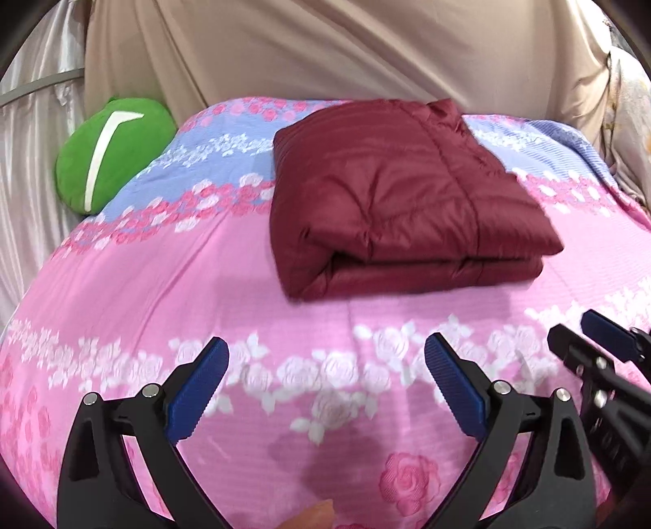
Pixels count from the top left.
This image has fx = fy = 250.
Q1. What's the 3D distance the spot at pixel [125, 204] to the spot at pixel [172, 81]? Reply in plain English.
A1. A straight line from the spot at pixel [125, 204] to the spot at pixel [172, 81] would be 34 cm long.

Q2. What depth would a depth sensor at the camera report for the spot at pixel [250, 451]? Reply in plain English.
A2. The spot at pixel [250, 451] sits 11 cm from the camera.

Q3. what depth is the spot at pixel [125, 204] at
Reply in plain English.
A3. Looking through the camera, the spot at pixel [125, 204] is about 39 cm away.

